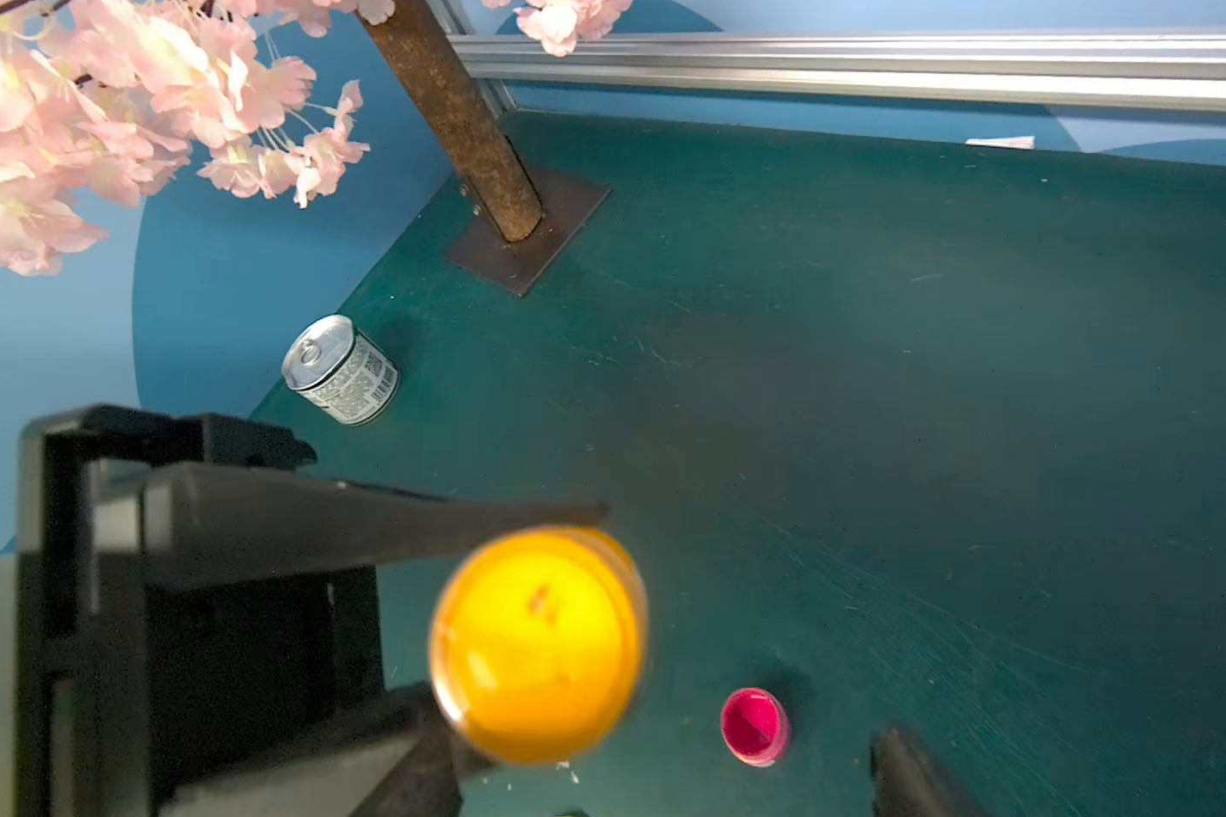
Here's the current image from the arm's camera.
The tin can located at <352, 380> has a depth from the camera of 524 mm.
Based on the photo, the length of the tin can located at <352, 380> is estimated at 101 mm.
